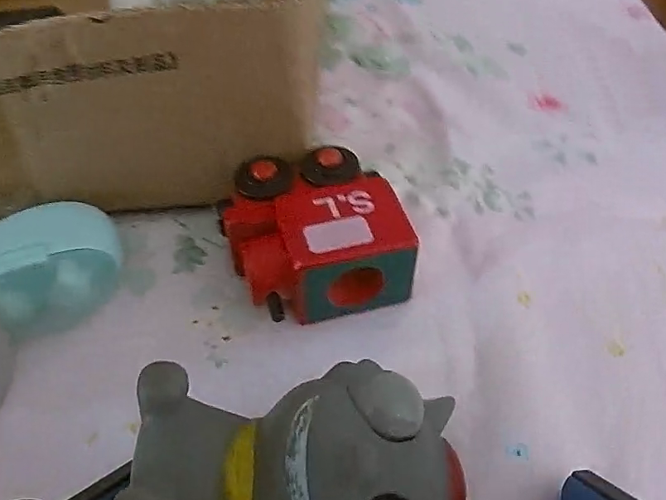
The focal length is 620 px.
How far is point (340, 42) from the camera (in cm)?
29.1
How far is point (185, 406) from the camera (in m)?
0.110
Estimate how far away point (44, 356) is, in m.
0.171
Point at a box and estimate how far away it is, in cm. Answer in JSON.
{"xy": [36, 93], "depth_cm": 16.0}
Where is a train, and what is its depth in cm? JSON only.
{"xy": [322, 242], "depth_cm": 16.4}
